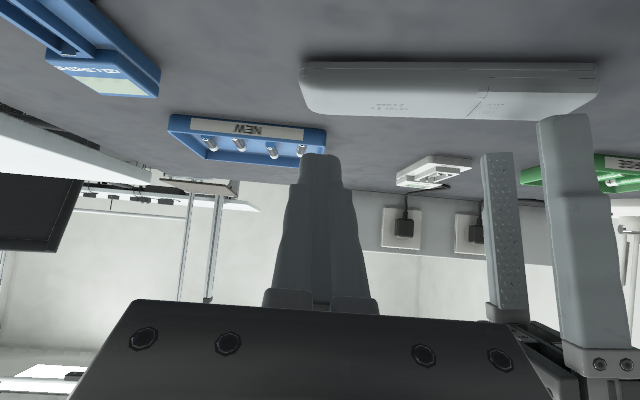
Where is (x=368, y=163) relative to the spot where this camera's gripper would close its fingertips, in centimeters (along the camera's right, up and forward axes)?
(6.7, 3.1, 23.7)

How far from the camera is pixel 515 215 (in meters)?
0.189

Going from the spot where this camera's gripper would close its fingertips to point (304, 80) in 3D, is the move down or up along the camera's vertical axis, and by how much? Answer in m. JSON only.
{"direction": "up", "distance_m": 0.050}

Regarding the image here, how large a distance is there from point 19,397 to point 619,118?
4.707m

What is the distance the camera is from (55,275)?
4.144 meters

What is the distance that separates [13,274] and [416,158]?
5.868 metres

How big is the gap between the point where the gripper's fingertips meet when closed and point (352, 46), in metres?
0.066

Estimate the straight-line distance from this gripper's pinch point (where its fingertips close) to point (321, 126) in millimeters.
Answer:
123

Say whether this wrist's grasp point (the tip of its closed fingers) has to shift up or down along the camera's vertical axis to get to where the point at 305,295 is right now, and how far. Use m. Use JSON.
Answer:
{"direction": "down", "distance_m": 0.043}

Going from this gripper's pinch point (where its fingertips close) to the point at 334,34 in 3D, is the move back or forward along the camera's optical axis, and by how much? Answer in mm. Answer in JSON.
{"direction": "back", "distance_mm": 18}

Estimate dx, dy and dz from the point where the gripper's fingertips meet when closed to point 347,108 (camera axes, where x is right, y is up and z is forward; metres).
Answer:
(0.018, 0.040, 0.022)

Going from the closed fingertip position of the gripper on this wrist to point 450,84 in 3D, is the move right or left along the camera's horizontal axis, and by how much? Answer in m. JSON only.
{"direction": "right", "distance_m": 0.071}

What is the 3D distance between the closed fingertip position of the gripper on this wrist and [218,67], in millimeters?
96

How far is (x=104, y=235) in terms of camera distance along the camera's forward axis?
4242mm

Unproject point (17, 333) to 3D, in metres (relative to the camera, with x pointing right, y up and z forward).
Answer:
(-4.129, -1.822, 4.035)

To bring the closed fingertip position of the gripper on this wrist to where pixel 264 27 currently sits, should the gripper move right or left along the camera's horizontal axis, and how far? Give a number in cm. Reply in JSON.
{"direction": "left", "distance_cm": 2.8}

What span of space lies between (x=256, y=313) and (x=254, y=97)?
7.91 inches

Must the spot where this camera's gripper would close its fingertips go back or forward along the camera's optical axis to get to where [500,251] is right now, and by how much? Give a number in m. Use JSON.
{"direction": "forward", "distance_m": 0.020}

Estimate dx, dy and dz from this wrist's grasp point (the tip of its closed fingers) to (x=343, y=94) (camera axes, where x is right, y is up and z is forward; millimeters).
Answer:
(14, 43, 4)

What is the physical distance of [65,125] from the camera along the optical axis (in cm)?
34.5
